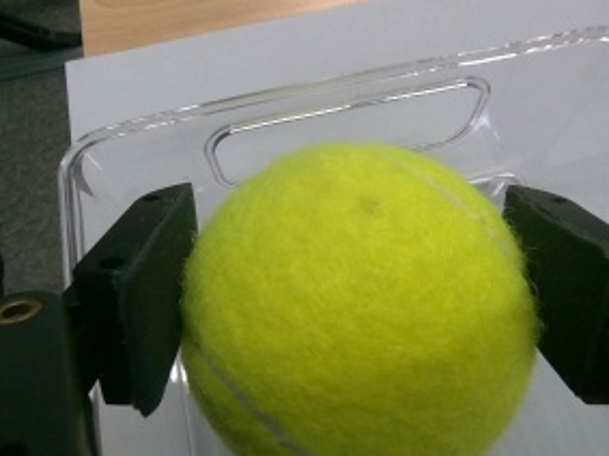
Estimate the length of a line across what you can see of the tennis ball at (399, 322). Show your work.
Actual size ≈ 6.8 cm
Opposite edges: (186, 322), (536, 322)
Apparent size = 536 - 186 = 350 px
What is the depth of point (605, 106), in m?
0.208
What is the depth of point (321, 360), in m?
0.077
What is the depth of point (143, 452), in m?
0.156
